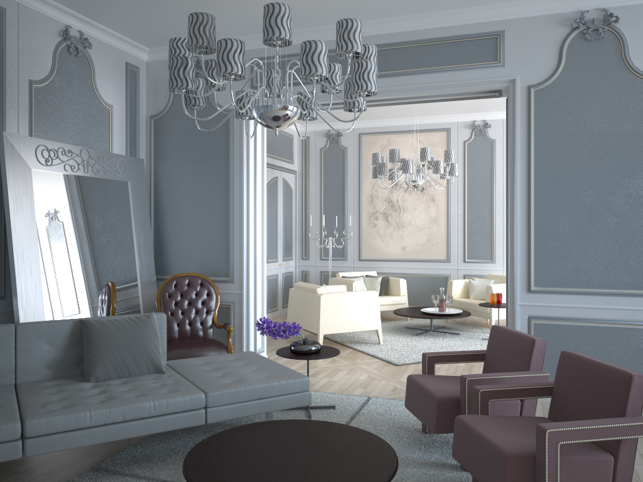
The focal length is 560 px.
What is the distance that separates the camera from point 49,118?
387cm

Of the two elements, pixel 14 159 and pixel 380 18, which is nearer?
pixel 14 159

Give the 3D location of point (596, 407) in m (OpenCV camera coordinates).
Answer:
(1.11, 0.71, 2.25)

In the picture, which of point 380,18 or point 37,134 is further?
point 380,18

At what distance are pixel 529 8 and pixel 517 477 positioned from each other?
3.14 m

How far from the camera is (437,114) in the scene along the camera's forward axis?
7.51 meters

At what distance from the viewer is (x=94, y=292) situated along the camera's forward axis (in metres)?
4.07

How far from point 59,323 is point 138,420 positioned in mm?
826

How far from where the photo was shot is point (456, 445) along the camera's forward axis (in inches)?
94.8

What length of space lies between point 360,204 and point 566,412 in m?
5.74

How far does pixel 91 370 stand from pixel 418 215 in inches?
218

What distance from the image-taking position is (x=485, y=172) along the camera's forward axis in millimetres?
7461

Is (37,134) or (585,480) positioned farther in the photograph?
(37,134)

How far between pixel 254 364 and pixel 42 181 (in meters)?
1.90

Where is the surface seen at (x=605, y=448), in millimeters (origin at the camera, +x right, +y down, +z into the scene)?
(1100, 841, 2156)

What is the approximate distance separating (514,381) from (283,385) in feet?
3.86

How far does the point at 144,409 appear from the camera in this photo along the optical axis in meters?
2.59

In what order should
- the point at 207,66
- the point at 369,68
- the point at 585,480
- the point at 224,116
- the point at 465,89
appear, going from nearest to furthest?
the point at 585,480
the point at 369,68
the point at 207,66
the point at 465,89
the point at 224,116

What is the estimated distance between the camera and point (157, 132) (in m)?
4.86

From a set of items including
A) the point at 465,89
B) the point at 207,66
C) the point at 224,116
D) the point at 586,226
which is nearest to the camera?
the point at 207,66

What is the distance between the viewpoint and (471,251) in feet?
24.7

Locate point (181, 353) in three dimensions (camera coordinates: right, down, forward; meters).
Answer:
(-1.01, 0.88, 4.01)

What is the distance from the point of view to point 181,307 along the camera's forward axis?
4.40m
